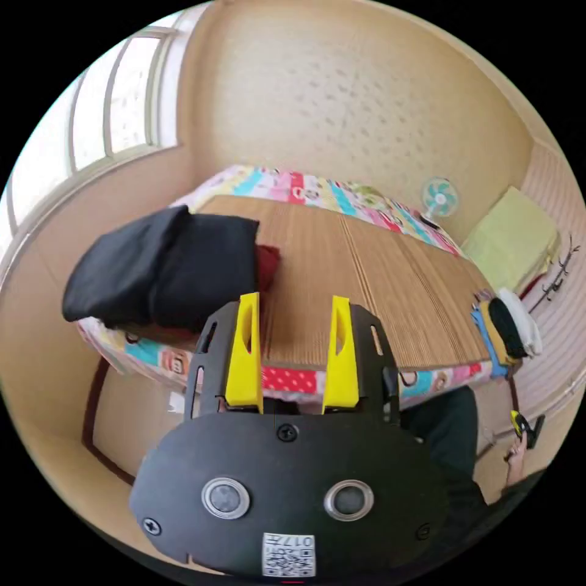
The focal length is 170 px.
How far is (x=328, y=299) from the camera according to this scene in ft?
1.436

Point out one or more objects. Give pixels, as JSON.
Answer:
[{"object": "black pants", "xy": [159, 271]}, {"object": "bamboo mat", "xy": [366, 268]}, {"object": "dark red garment", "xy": [267, 262]}, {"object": "fan", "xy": [439, 198]}]
